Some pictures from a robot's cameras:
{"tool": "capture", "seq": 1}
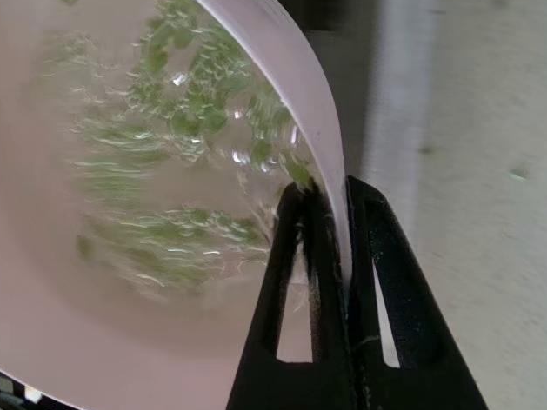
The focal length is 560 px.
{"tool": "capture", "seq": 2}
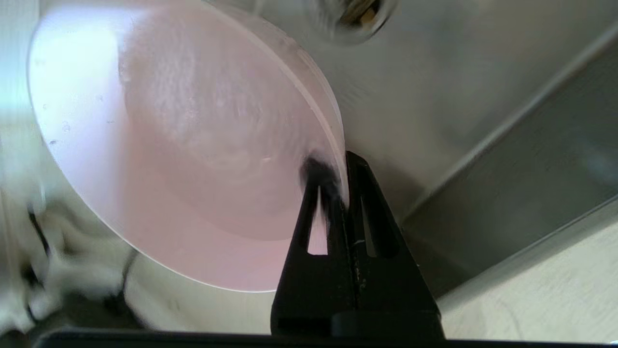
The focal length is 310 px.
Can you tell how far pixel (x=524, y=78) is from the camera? From the lens, pixel (x=524, y=78) is about 372 mm away.
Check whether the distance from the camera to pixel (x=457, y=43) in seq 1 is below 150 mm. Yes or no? No
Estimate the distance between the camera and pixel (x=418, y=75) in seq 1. Looking through the camera, pixel (x=418, y=75) in seq 1 is about 316 mm away.
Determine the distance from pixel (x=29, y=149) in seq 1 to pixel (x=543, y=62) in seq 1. Between pixel (x=29, y=149) in seq 1 and pixel (x=543, y=62) in seq 1, the distance is 249 mm.
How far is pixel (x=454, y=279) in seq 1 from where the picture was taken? Looking through the camera, pixel (x=454, y=279) in seq 1 is about 351 mm away.
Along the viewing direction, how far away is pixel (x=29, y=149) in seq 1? The image puts pixel (x=29, y=149) in seq 1 at a depth of 208 mm.
